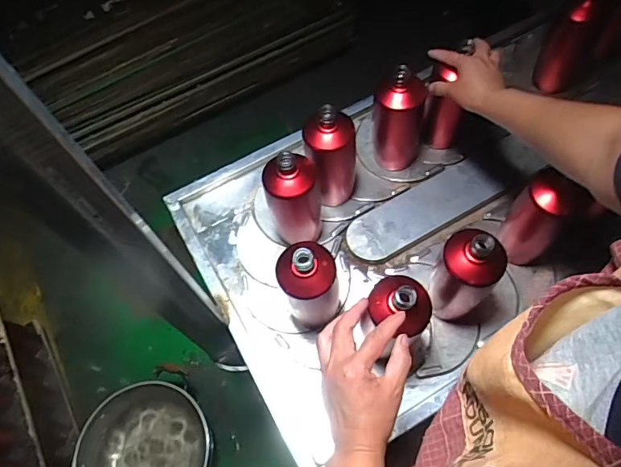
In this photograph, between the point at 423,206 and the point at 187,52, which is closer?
the point at 423,206

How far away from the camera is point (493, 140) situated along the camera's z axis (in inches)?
33.34

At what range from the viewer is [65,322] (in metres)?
1.444

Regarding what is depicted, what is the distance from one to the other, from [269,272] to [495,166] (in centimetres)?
44.0

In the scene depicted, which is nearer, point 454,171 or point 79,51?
point 454,171

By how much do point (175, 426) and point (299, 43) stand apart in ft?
4.370

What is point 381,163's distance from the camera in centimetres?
83.8

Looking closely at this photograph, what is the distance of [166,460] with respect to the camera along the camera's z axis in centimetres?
118.7

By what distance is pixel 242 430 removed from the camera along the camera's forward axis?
1.478m

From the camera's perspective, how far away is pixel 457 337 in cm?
69.8

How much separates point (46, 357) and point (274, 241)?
96.6 cm

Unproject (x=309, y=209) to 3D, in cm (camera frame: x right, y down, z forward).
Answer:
(-0.2, -3.8, 74.9)

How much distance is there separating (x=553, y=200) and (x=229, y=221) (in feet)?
1.694

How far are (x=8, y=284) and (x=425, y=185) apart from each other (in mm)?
1369

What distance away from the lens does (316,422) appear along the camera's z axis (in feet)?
2.150

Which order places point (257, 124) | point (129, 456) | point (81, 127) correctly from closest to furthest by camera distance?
point (129, 456) < point (81, 127) < point (257, 124)

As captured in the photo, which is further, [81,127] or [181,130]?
[181,130]

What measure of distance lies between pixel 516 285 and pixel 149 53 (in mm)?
1247

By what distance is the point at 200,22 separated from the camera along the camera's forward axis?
1.465 metres

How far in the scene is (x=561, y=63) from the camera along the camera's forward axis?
2.808 ft

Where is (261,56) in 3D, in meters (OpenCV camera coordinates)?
(-0.178, -0.635, 1.669)

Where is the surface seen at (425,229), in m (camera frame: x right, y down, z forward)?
(0.192, -0.007, 0.771)

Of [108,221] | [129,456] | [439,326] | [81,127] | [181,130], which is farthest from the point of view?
[181,130]
